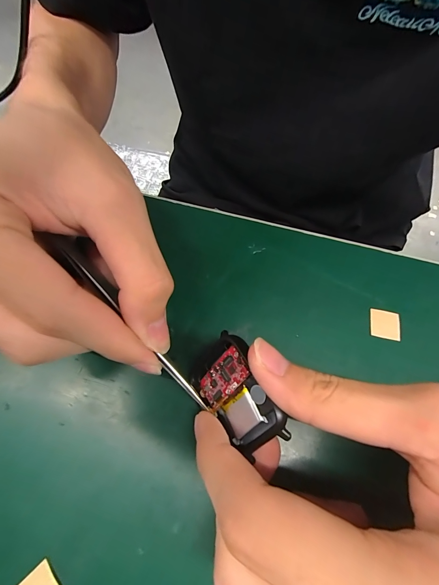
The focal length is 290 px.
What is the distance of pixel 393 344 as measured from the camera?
0.488 feet

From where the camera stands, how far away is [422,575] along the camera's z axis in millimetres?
61

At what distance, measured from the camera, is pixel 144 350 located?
0.387 ft

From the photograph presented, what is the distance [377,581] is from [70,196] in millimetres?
142

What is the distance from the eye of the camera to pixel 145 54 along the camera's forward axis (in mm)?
373

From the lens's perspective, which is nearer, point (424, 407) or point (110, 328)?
point (424, 407)

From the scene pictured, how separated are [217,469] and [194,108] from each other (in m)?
0.353

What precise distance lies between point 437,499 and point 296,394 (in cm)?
4.5

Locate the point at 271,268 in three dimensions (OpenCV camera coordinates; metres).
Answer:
(0.030, -0.014, 0.167)

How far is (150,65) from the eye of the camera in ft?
1.259

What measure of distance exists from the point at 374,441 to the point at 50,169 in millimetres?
149

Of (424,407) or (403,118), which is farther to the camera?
(403,118)

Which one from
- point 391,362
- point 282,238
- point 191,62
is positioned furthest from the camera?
point 191,62

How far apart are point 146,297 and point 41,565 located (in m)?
0.113

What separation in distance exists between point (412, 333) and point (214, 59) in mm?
282

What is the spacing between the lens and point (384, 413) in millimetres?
91

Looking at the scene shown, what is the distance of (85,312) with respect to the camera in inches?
3.95

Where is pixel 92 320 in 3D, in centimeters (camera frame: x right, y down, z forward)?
(-4.5, 1.0, 10.2)

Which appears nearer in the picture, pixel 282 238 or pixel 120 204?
pixel 120 204

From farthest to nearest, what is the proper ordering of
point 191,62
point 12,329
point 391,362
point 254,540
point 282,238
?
point 191,62, point 282,238, point 391,362, point 12,329, point 254,540

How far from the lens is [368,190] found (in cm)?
33.0

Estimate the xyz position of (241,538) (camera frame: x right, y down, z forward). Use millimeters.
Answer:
(6, 63, 74)

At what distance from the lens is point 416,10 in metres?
0.177
